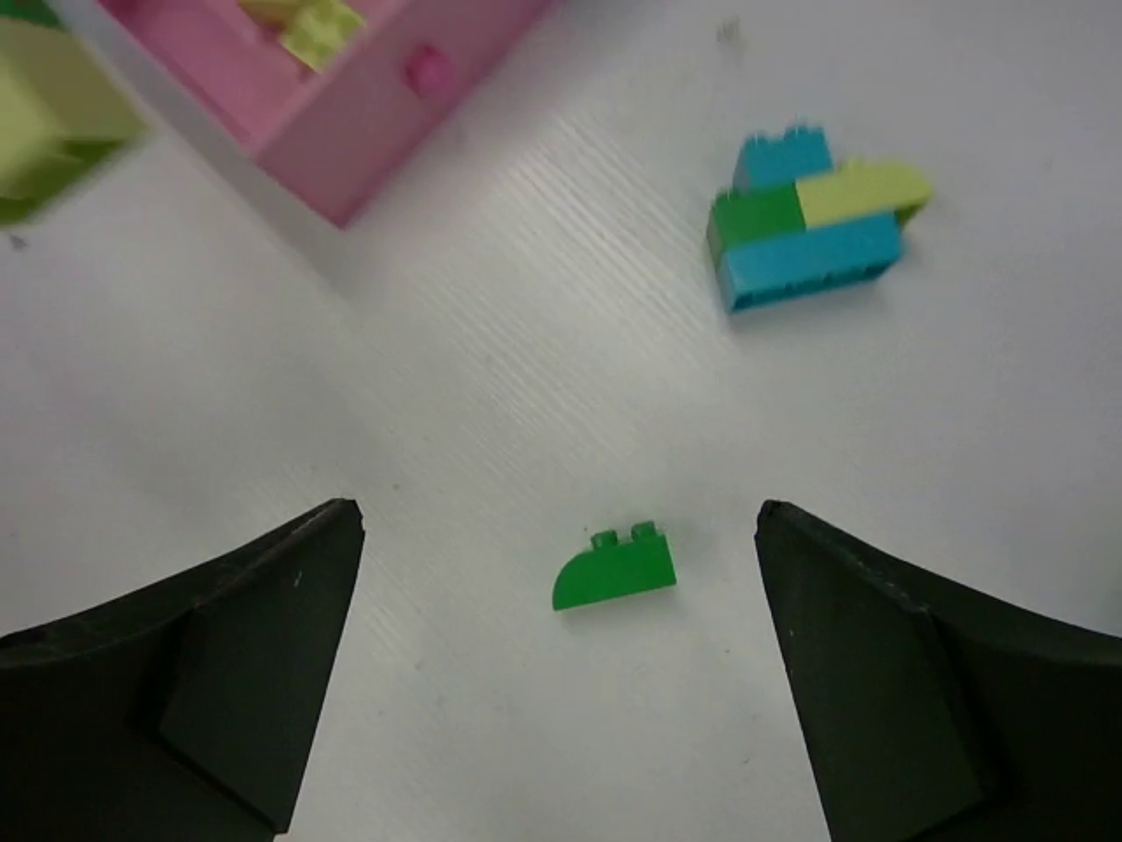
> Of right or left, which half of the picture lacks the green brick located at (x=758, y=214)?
Left.
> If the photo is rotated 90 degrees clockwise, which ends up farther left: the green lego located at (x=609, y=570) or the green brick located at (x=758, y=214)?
The green lego.
